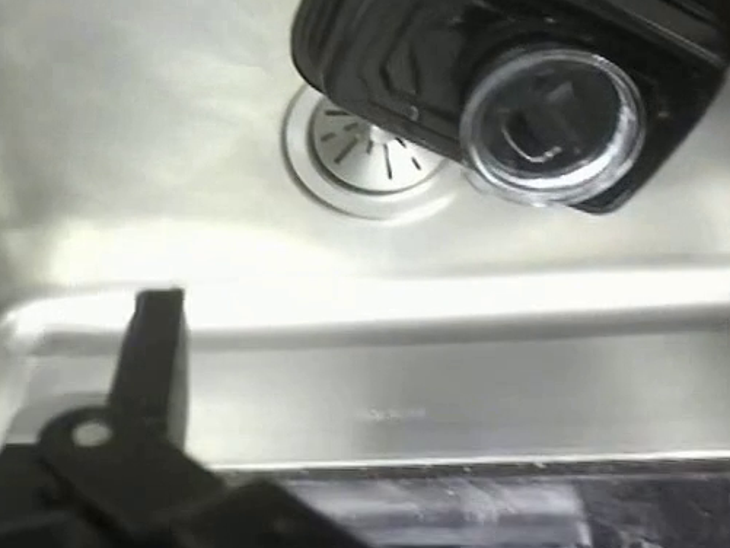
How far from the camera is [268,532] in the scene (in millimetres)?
93

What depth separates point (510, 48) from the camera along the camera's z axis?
0.538 metres

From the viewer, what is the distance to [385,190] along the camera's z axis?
0.666 metres

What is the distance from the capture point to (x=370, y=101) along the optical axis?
566 mm

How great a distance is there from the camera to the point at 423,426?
2.213 feet

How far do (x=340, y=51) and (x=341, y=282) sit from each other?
203mm

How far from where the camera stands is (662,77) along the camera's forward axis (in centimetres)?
55.1

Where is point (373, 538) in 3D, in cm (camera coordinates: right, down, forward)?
(0.4, 15.7, 65.3)

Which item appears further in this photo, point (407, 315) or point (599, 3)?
point (407, 315)

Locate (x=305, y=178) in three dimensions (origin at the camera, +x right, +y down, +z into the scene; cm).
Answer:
(-3.7, -5.9, 66.0)

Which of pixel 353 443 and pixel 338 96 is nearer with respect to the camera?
pixel 338 96

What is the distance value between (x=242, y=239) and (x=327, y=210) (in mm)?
60

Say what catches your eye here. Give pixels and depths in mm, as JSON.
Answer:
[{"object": "sink basin", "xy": [169, 79], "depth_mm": 612}]

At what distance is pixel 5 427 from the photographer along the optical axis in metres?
0.653

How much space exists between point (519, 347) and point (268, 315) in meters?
0.166

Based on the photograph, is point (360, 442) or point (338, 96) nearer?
point (338, 96)

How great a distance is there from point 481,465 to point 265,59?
0.890 ft

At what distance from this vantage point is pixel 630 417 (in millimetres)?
663
